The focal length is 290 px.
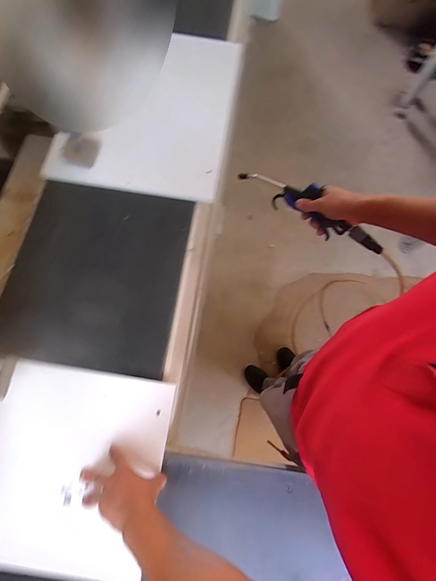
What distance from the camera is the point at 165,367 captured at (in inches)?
25.43

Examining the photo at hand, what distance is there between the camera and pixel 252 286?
179.4 centimetres

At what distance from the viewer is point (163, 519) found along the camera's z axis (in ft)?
1.36

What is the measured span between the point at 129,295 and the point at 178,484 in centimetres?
40.7

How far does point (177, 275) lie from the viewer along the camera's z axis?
72.7cm

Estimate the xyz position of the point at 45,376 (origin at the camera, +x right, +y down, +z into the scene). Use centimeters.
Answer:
(-35.2, 17.5, 59.9)

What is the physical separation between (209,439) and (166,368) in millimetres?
833

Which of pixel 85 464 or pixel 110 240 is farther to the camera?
pixel 110 240

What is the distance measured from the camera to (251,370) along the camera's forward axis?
1428 millimetres

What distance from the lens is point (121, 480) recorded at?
0.48 meters

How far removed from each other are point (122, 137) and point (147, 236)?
83.0cm

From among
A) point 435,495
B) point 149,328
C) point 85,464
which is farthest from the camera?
point 149,328

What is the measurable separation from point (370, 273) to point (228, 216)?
0.93 m

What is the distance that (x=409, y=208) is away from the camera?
0.48 meters

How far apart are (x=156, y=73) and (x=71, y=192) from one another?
664 millimetres

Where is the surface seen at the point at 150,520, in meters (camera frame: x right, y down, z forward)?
(-0.093, 0.316, 0.403)

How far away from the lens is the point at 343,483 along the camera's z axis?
300 millimetres

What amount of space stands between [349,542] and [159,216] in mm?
681

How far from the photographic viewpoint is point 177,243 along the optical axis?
0.74 m

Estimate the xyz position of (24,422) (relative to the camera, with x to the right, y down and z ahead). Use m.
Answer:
(-0.378, 0.258, 0.574)

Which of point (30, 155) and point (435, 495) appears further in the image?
point (30, 155)

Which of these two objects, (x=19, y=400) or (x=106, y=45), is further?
(x=106, y=45)

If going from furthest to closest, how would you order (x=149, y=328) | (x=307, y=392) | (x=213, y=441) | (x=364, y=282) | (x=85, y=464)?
(x=364, y=282) > (x=213, y=441) > (x=149, y=328) > (x=85, y=464) > (x=307, y=392)
